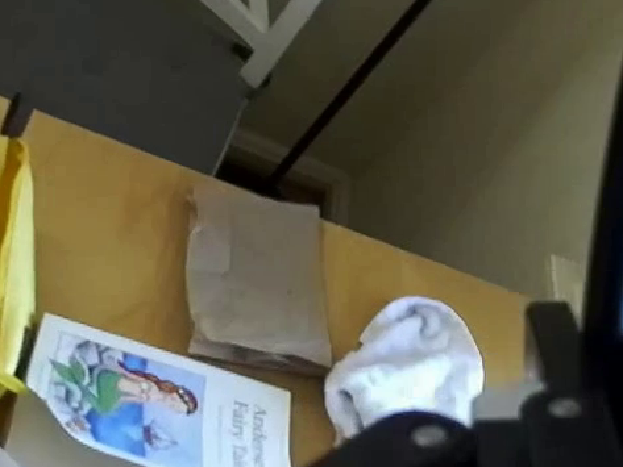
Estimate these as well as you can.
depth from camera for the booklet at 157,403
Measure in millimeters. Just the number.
709
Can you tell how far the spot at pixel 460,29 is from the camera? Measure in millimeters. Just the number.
1661
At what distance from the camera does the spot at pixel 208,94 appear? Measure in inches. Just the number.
53.0
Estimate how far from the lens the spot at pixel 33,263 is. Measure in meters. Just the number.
0.752
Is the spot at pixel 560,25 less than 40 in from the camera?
no
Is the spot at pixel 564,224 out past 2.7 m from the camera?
no
